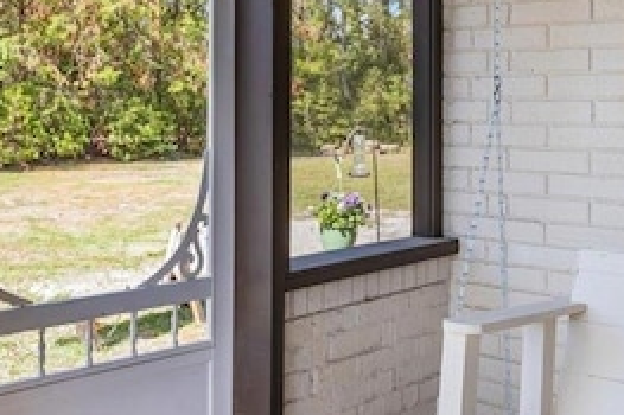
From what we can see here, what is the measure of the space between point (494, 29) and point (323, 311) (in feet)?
3.95

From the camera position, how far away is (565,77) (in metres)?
3.20

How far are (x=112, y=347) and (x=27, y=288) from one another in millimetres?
328

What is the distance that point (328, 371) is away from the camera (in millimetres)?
3179

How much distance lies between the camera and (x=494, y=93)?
3.21 metres

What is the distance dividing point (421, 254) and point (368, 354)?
405 mm

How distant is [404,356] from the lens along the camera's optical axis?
3.45m

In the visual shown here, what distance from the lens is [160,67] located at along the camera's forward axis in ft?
9.20

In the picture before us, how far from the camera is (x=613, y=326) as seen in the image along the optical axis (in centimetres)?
256

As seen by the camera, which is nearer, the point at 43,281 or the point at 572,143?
the point at 43,281

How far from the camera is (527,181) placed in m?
3.35

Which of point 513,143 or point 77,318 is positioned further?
point 513,143

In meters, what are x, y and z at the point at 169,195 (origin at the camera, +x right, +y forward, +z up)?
(-0.42, 2.87, 0.04)

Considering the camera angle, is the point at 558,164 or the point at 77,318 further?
the point at 558,164

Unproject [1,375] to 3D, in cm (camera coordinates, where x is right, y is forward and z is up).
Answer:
(-79, 256, -42)

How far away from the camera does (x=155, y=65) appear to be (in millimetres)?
2791

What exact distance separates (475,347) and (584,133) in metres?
1.18

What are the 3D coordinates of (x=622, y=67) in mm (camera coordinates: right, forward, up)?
(1051, 3051, 470)

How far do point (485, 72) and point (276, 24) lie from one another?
100 centimetres

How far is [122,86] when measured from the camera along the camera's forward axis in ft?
8.95

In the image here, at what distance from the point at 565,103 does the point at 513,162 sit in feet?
1.01
